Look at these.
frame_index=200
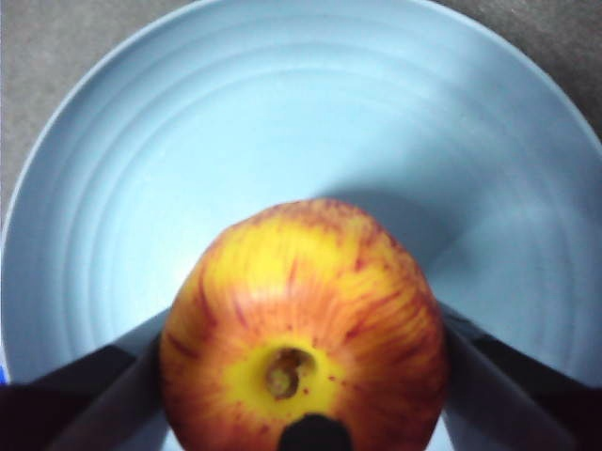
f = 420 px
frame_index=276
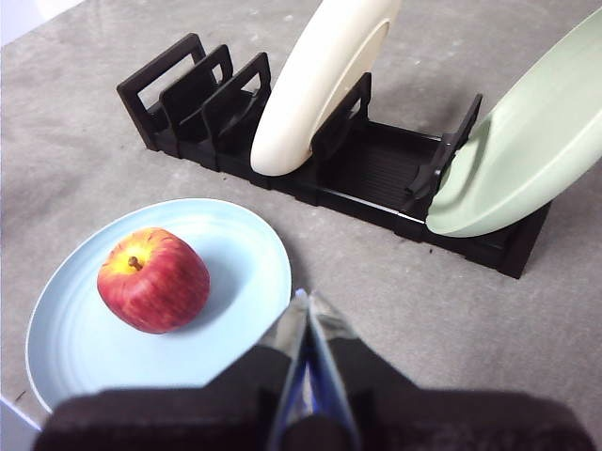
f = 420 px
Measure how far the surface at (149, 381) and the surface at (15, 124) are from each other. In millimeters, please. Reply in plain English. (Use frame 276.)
They're about 435 millimeters apart.
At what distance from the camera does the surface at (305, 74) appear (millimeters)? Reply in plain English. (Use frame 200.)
Roughly 143 millimeters from the viewpoint.
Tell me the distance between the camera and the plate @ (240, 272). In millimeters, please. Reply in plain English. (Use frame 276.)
Depth: 356 millimeters.
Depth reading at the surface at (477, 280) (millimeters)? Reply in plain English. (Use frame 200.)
About 144 millimeters from the camera.
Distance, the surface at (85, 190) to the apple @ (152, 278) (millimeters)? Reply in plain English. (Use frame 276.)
About 229 millimeters, straight-line.
